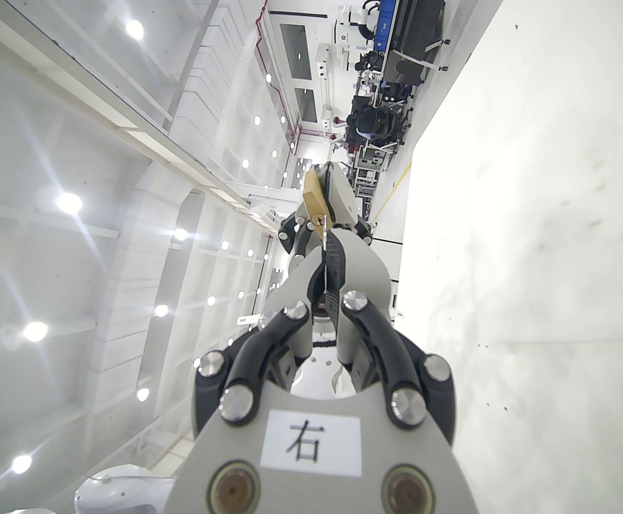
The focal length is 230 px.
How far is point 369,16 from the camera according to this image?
8.520 feet

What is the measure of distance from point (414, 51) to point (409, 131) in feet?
4.44

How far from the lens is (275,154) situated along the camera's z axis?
630.4 cm

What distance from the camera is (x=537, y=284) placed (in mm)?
189

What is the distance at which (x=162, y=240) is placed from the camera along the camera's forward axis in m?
3.61

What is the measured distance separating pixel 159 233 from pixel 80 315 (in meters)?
1.46

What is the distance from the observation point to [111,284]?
3.04 metres

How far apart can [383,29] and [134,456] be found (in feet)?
21.38

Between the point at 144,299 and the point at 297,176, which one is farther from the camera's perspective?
the point at 297,176

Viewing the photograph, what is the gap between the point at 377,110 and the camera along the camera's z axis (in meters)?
3.74

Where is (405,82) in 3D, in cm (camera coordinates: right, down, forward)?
(125.6, -219.8, 304.5)

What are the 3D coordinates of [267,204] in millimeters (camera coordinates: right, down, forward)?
(-1029, -989, 5447)

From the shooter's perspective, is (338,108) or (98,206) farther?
(338,108)

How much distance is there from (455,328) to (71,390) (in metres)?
4.30

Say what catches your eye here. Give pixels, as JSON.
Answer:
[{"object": "keyhole", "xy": [319, 219]}]

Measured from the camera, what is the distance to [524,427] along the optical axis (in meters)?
0.18

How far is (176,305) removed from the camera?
405.5 centimetres

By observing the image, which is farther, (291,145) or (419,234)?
(291,145)
